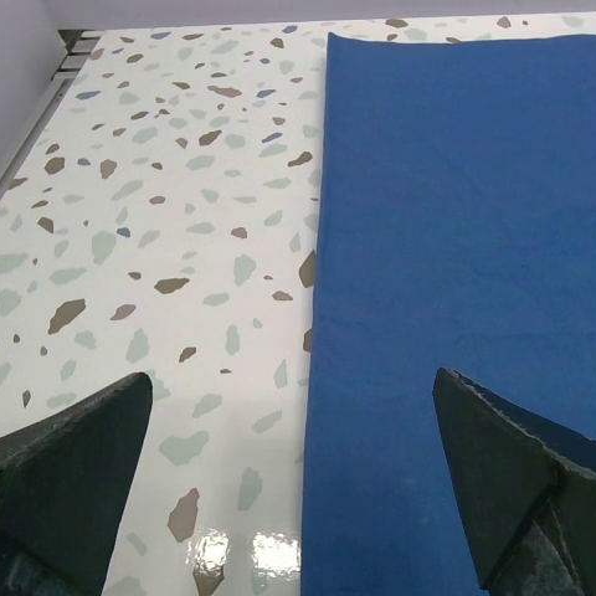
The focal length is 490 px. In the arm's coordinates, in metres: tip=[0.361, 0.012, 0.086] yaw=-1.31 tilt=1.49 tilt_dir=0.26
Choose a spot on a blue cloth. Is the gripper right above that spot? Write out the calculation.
Blue cloth: at (515, 230)
Where the gripper would land: (314, 462)
Gap right in the picture ≈ 0.116 m
Gap up in the picture ≈ 0.127 m
Picture right, in the arm's axes = (cos(yaw), sin(yaw)) = (cos(-1.31), sin(-1.31)) = (0.258, -0.966)
Picture up, in the arm's axes = (-sin(yaw), cos(yaw)) = (0.966, 0.258)
Move = gap right * picture right + gap up * picture up = 0.116 * (0.258, -0.966) + 0.127 * (0.966, 0.258) = (0.153, -0.079) m
Goal = tip + move = (0.361, 0.012) + (0.153, -0.079) = (0.514, -0.067) m
Length of the move = sqrt(0.153^2 + (-0.079)^2) = 0.172 m
Lined up (within 0.02 m)? 0.172 >= 0.02, so no
